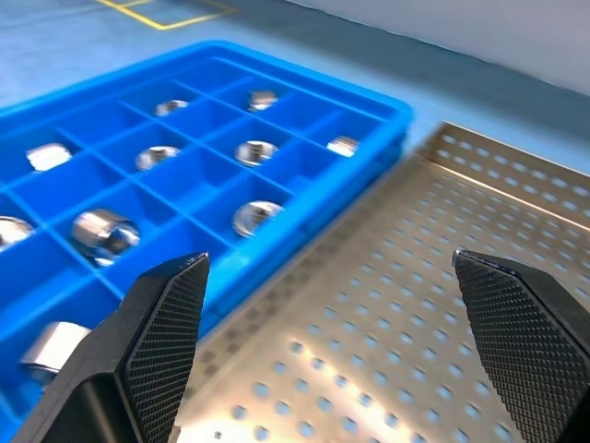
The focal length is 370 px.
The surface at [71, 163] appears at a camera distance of 25.4 cm.
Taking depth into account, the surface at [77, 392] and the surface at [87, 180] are 25.1 cm apart.
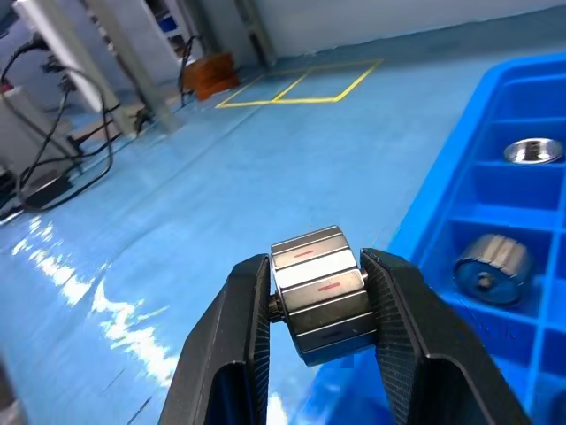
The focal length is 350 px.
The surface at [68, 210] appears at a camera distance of 48.9 cm.
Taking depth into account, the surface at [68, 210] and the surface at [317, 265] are 50.4 cm apart.
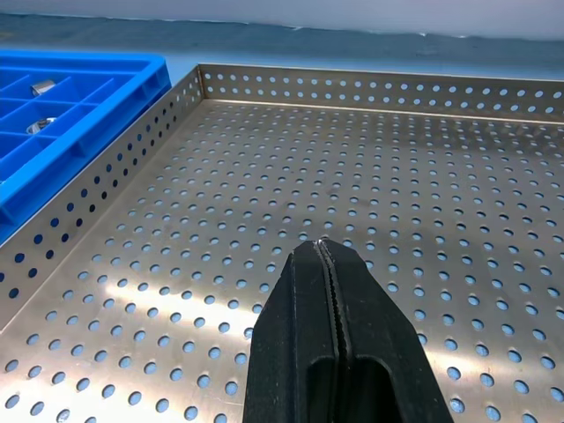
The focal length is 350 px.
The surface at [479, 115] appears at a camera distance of 37.8 cm.
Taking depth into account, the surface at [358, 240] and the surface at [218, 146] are 17.8 cm apart.
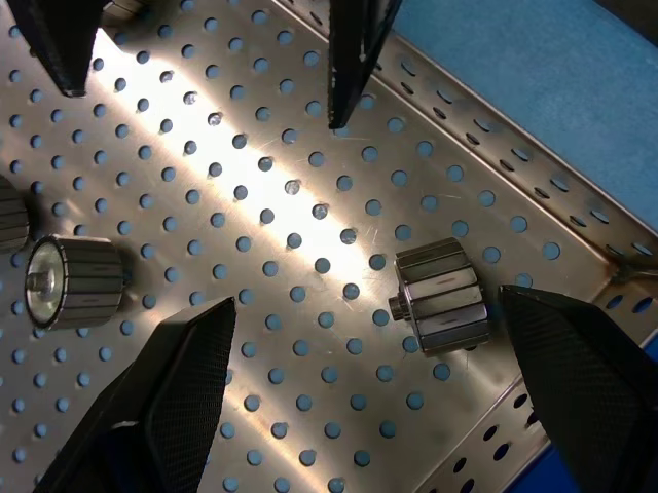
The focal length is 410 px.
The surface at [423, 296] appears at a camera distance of 13.6 cm.
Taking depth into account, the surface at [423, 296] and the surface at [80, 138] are 19.2 cm apart.
